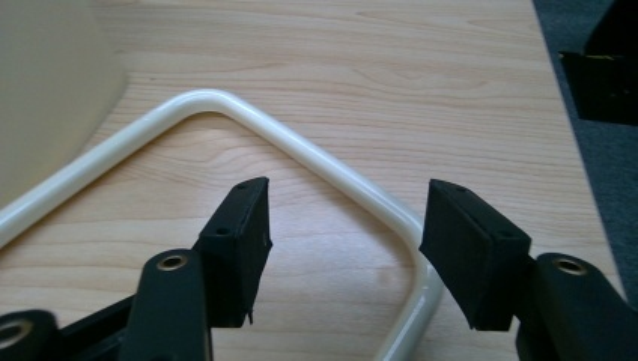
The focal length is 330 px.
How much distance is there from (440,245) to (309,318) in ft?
0.201

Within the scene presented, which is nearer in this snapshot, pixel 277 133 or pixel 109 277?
pixel 109 277

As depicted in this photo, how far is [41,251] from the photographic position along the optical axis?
143 mm

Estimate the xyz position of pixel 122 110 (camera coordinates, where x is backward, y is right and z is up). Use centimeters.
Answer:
(-18.9, -11.4, 4.1)

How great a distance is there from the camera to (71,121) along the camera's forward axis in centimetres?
16.5

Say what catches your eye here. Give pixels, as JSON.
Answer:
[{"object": "ring", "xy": [316, 161]}]

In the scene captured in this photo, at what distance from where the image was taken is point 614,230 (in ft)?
2.678

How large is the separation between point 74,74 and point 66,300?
4.28 inches

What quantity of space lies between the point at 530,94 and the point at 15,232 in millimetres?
268

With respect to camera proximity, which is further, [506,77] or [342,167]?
[506,77]

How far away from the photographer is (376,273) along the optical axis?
132 millimetres

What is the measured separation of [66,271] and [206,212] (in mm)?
62

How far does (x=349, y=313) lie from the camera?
124 mm

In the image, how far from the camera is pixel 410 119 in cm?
17.6

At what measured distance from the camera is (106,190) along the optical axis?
16.0cm

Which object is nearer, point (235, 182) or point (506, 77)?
point (235, 182)

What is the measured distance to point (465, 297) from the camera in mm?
77

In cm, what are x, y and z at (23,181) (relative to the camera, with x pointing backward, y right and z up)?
(-14.8, -13.5, 0.0)
